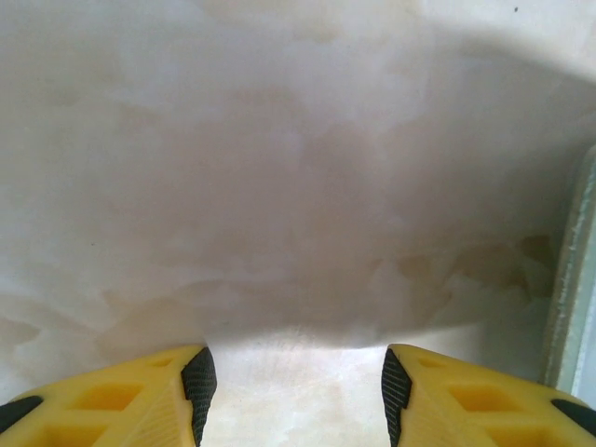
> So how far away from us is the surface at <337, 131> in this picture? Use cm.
approximately 7.9 cm
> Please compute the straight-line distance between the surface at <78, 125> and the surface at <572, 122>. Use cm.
approximately 11.1 cm
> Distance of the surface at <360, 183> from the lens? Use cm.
approximately 8.4 cm
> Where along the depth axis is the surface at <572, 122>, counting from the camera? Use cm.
approximately 8.9 cm
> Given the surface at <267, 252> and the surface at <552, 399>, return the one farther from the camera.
the surface at <267, 252>
